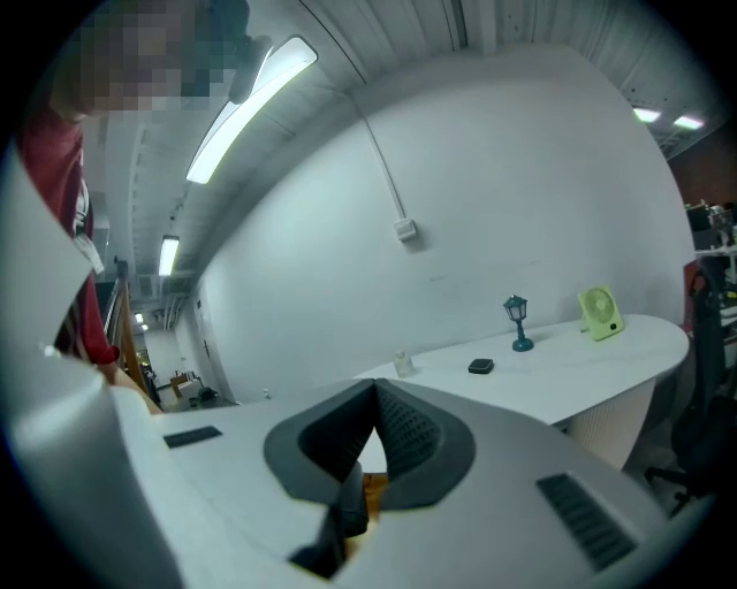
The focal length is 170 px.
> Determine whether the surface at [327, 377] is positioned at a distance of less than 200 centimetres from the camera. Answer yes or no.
Yes.
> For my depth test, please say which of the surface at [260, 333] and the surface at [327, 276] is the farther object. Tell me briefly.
I'd go with the surface at [260, 333].
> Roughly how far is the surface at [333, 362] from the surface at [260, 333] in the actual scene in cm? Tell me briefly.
About 87 centimetres.
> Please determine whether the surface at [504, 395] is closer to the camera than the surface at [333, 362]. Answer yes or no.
Yes.
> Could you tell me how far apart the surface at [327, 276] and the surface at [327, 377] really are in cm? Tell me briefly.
My estimate is 70 centimetres.
